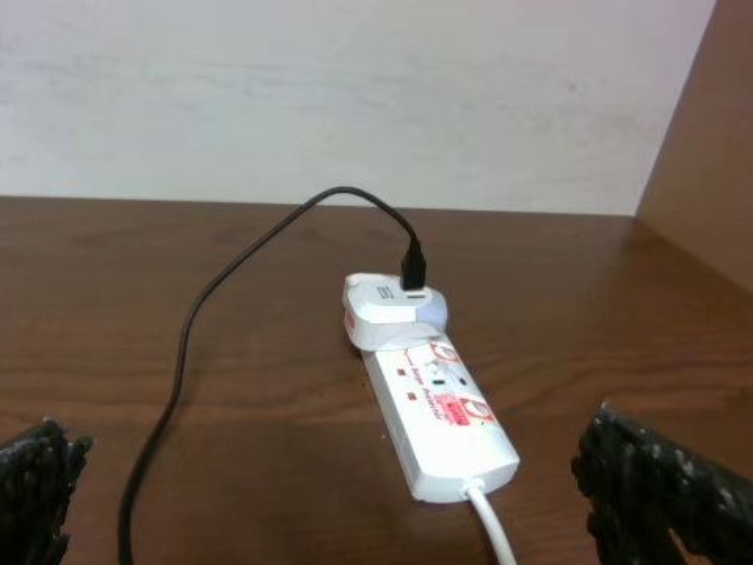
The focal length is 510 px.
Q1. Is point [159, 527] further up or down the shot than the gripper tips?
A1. down

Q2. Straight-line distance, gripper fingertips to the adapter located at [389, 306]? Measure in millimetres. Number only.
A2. 256

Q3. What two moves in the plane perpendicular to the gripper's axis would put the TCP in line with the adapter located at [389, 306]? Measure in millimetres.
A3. right by 51, down by 88

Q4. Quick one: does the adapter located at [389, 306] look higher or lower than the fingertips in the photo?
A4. higher

